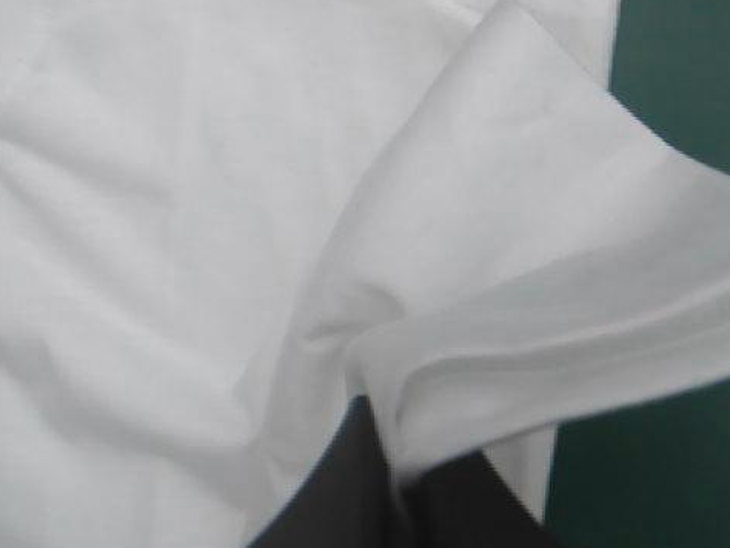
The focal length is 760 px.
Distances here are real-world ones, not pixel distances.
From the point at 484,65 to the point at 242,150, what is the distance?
8.2 cm

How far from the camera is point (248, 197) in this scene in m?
0.245

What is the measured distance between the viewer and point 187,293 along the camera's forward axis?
25.7 cm

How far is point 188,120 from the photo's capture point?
0.248 metres

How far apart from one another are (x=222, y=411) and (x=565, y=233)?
12.9cm

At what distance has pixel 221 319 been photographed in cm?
25.4

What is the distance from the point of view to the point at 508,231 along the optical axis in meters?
0.204

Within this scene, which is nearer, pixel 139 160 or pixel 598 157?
pixel 598 157

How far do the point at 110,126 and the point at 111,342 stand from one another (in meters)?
0.074

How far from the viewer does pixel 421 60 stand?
0.219 meters

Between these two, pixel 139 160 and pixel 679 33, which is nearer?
pixel 679 33

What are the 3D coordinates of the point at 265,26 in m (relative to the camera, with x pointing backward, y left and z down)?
(-0.234, 0.030, -0.076)

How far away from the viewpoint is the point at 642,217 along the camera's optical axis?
0.198m

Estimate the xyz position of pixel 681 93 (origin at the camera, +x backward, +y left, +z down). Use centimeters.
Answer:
(-19.7, -8.3, -4.8)

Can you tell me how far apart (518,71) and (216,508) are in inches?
6.82

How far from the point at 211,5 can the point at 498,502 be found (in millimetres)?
198

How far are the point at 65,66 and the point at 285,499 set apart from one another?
161 millimetres

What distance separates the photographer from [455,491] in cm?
8.9

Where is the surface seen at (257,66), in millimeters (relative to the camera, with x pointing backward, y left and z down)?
(-237, 33, -65)

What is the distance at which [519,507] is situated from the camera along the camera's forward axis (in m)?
0.087
